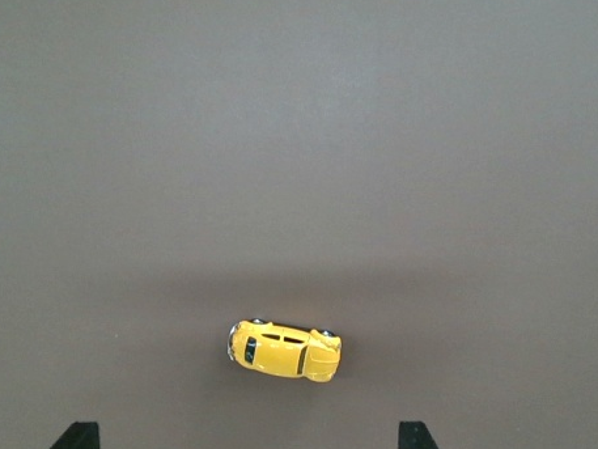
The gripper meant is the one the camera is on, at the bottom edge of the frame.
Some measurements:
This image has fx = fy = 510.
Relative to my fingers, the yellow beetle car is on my right.
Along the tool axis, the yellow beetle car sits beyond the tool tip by 309 millimeters.
